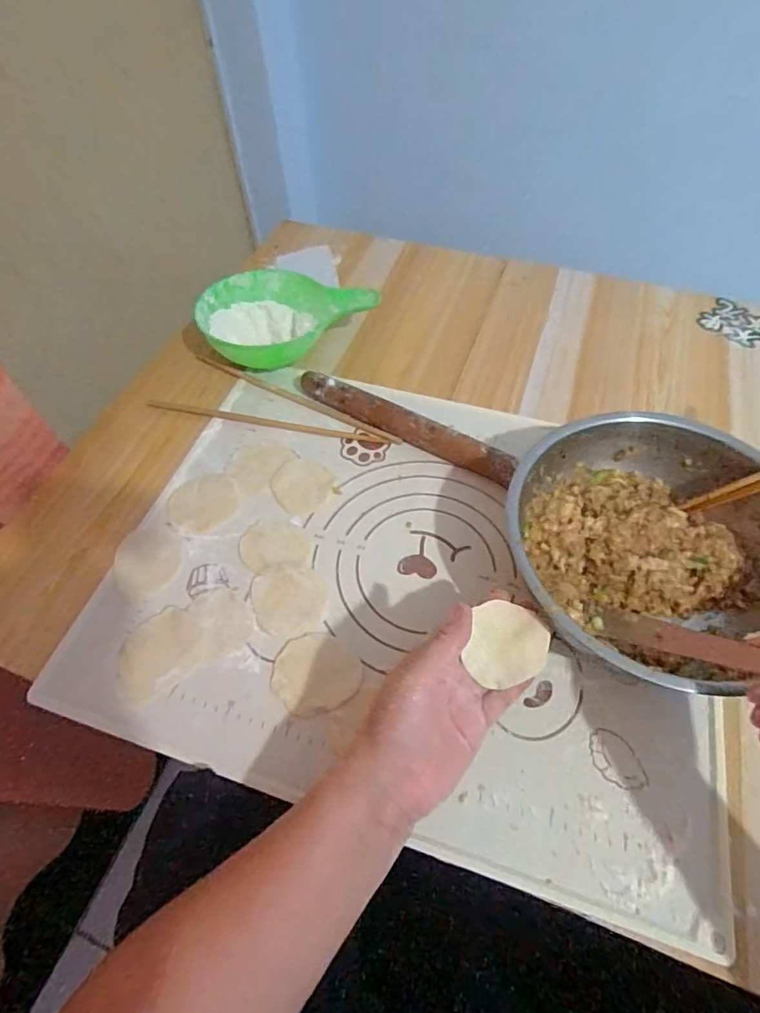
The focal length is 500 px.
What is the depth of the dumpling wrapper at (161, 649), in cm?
39.8
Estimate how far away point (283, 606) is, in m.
0.421
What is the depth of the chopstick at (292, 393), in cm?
54.9
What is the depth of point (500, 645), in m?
0.342
